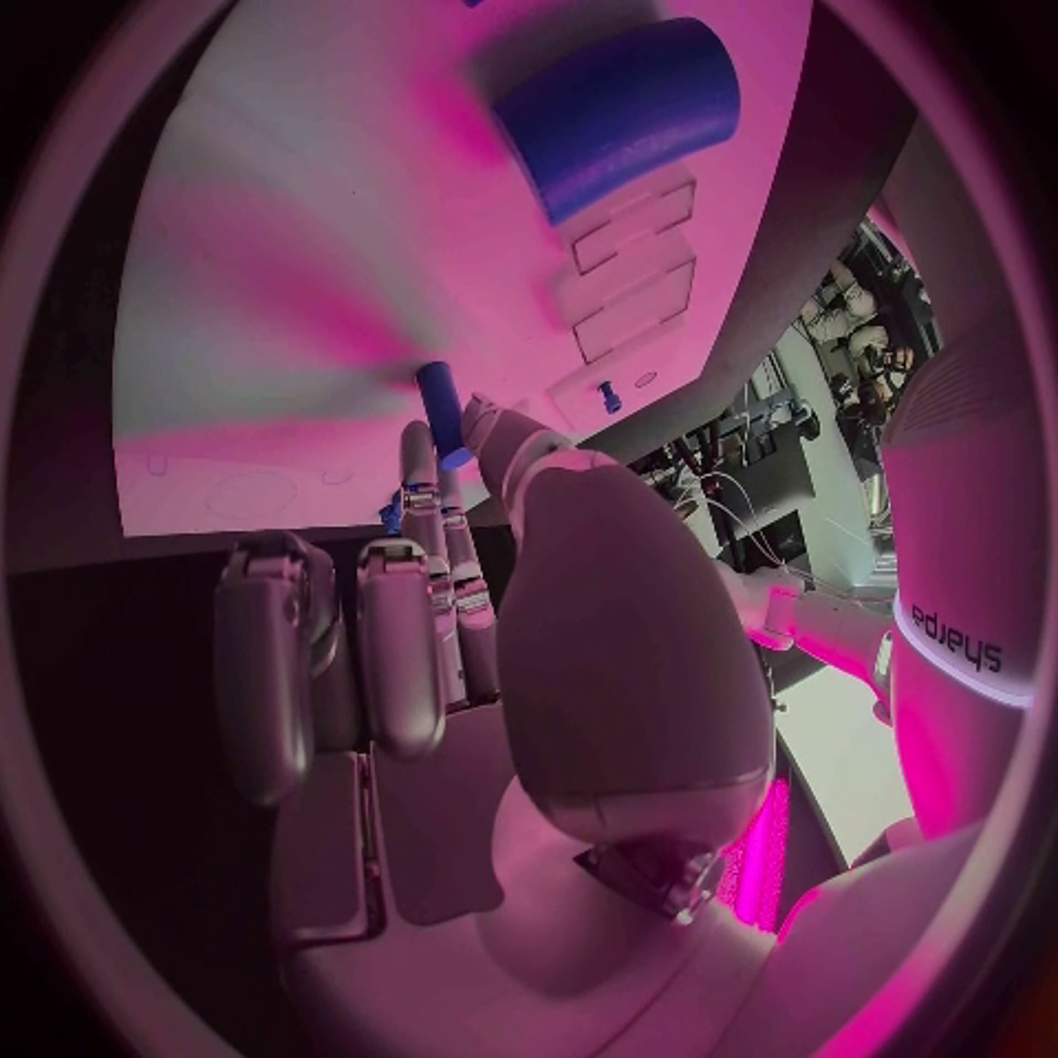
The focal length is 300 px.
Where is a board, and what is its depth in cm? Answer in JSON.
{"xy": [287, 289], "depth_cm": 6.8}
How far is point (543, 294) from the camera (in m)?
0.125
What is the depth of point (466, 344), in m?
0.136
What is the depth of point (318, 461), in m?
0.161
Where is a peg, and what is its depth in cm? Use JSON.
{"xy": [439, 408], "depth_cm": 12.4}
